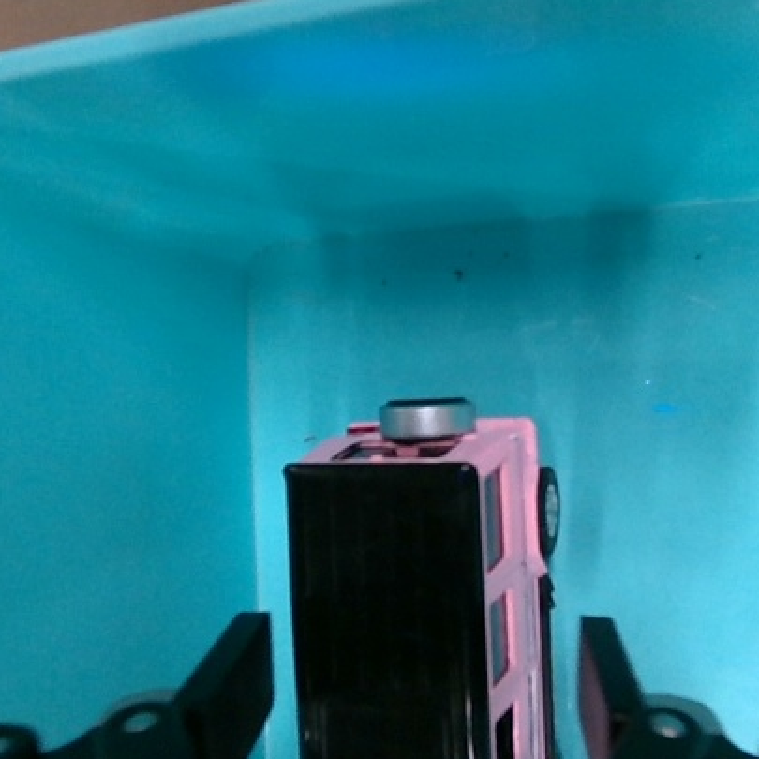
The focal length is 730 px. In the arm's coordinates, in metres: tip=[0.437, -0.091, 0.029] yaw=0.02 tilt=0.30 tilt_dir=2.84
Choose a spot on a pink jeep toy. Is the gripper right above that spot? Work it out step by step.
Pink jeep toy: at (416, 625)
Where the gripper would land: (429, 647)
Offset right in the image: about 0.006 m
Offset up in the image: about 0.014 m
Image right, in the arm's axes = (cos(yaw), sin(yaw)) = (cos(0.02), sin(0.02)) = (1.000, 0.020)
Image up, in the arm's axes = (-sin(yaw), cos(yaw)) = (-0.020, 1.000)
Move = offset right * image right + offset up * image up = 0.006 * (1.000, 0.020) + 0.014 * (-0.020, 1.000) = (0.006, 0.014) m
Goal = tip + move = (0.437, -0.091) + (0.006, 0.014) = (0.443, -0.077) m
Length of the move = sqrt(0.006^2 + 0.014^2) = 0.015 m
Lined up (within 0.02 m)? 0.015 < 0.02, so yes
